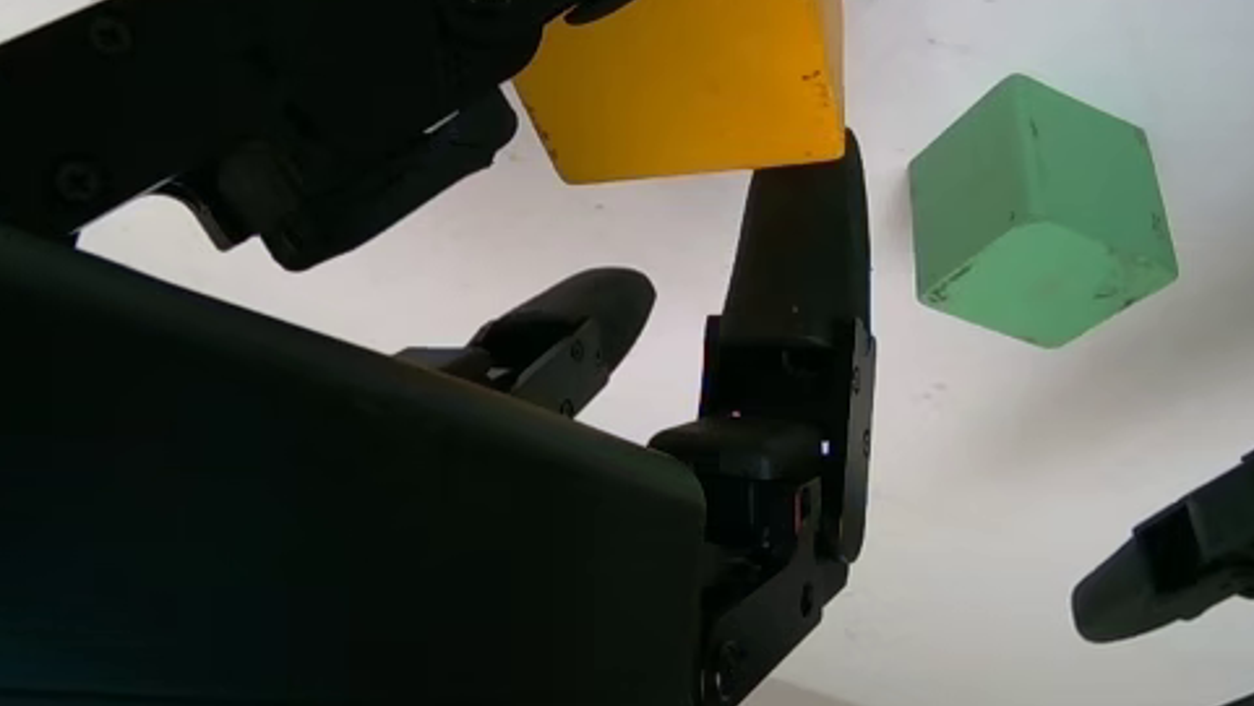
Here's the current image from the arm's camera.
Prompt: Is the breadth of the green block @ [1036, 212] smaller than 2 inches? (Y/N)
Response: N

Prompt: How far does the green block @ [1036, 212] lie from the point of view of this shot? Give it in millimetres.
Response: about 242 millimetres

